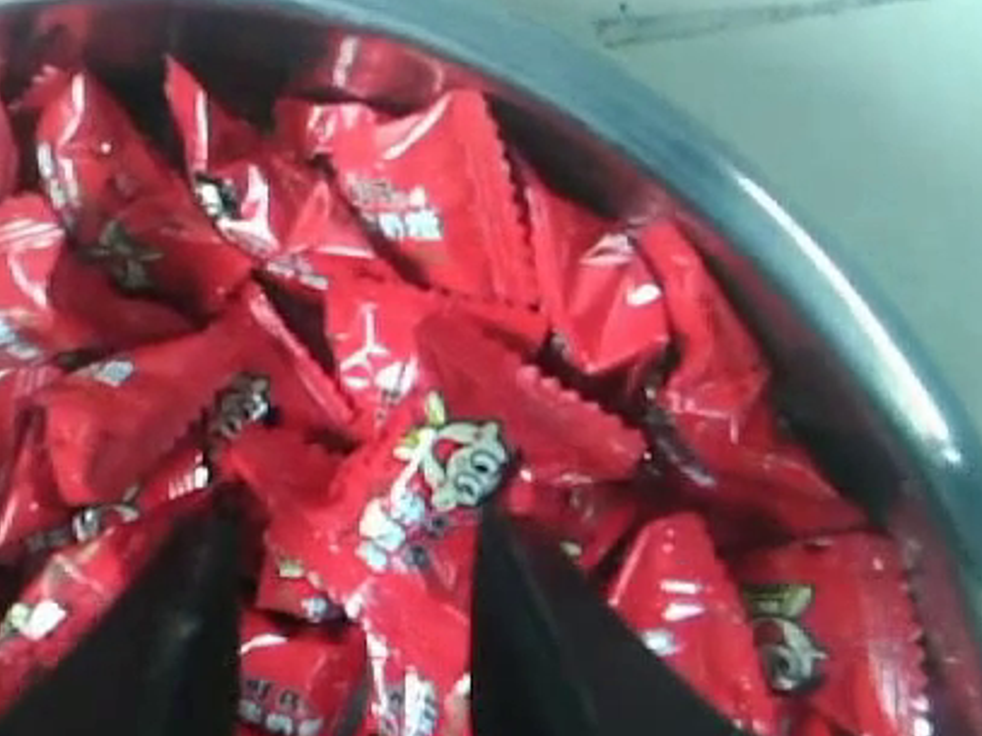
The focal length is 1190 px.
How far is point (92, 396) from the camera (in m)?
0.161
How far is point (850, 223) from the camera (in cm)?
16.4
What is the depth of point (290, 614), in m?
0.173
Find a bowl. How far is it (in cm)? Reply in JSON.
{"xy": [273, 13], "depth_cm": 14.2}
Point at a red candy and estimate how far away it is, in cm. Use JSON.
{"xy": [831, 609], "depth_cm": 15.0}
